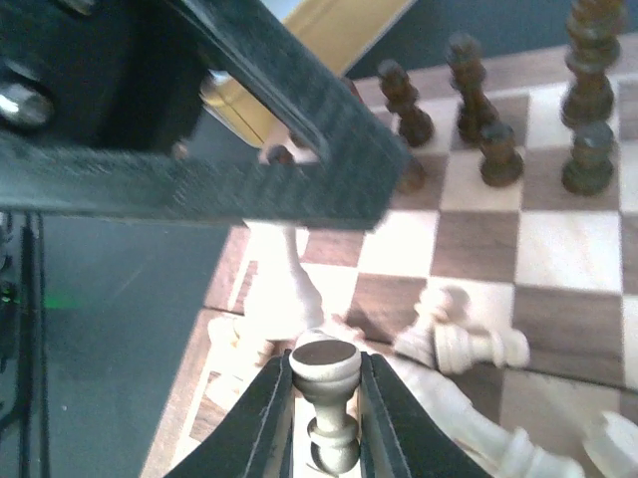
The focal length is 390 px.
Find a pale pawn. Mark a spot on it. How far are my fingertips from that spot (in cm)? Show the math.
Where the fingertips would meet: at (326, 375), depth ≈ 9.6 cm
Pale pawn: at (462, 349), depth ≈ 12.4 cm
Ahead = object depth - fingertip depth = 12.4 - 9.6 = 2.8 cm
Right of the fingertips ≈ 4.4 cm
Down from the fingertips ≈ 0.2 cm
Straight-line distance = sqrt(ahead^2 + right^2 + down^2) = sqrt(2.8^2 + 4.4^2 + 0.2^2) = 5.2 cm
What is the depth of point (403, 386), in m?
0.07
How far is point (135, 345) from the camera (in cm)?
24.9
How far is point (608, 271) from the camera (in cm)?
12.6
